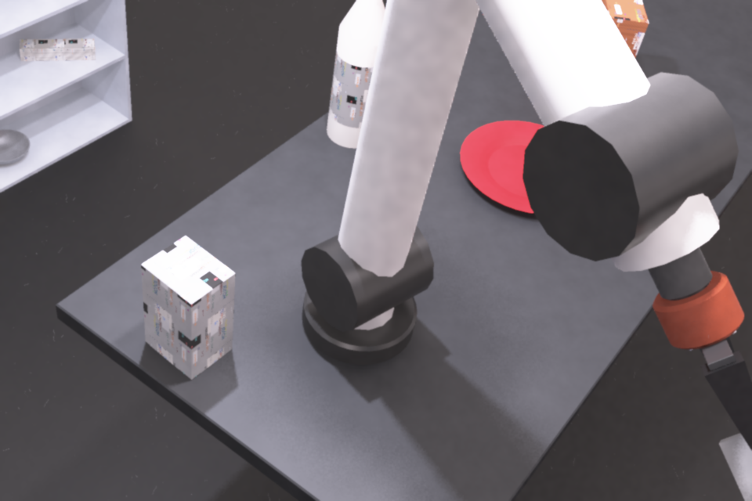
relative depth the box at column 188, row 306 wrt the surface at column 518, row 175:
-43 centimeters
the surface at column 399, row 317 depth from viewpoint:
121 centimeters
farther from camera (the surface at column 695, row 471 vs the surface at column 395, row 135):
the surface at column 695, row 471
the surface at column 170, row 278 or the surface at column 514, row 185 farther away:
the surface at column 514, row 185
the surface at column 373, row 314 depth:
114 centimeters
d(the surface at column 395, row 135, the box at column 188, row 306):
30 centimeters
